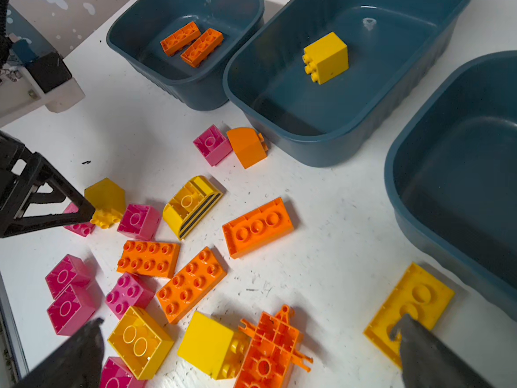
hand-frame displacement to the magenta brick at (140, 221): Left by 0.117 m, down by 0.108 m, forward by 0.198 m
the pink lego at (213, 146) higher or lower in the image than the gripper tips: Higher
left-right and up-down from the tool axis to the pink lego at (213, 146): Left by 0.040 m, down by 0.048 m
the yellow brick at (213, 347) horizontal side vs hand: Left
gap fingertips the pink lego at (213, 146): 0.257 m
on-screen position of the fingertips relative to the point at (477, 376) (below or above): Above
